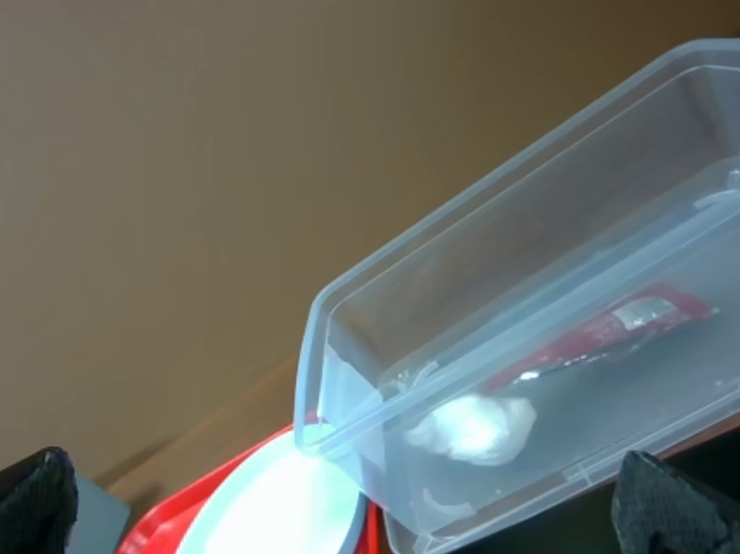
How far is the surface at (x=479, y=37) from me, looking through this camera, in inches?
21.1 inches.

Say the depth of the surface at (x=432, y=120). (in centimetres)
56.4 centimetres.

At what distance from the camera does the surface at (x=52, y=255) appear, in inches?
22.5 inches.

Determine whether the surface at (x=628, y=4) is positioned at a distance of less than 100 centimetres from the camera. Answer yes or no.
Yes.

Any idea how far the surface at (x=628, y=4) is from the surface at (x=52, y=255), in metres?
0.627 metres.

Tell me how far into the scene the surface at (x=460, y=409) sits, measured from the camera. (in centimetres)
32.1 centimetres.

